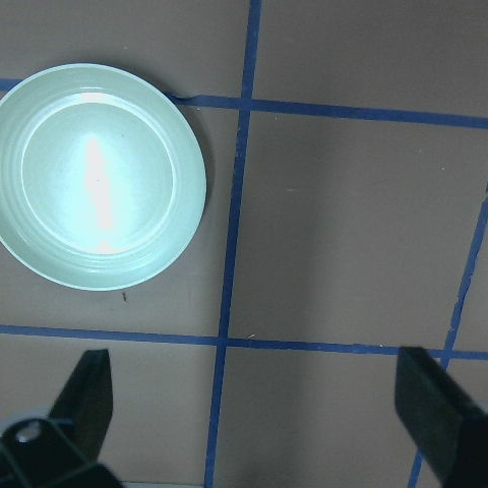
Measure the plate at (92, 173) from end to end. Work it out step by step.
Actual size ≈ 19.6 cm
Opposite edges: (7, 94), (174, 261)
Apparent size = √((174 − 7)² + (261 − 94)²) = 236 px
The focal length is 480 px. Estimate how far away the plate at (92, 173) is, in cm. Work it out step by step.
Distance from the camera = focal length × actual size / apparent size = 480 × 19.6 / 236 = 39.9 cm
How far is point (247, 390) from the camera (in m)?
0.512
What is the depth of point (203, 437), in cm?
53.0
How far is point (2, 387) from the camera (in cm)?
50.4
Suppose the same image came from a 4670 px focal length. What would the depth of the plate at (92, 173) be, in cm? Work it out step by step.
Distance from the camera = focal length × actual size / apparent size = 4670 × 19.6 / 236 = 387.8 cm
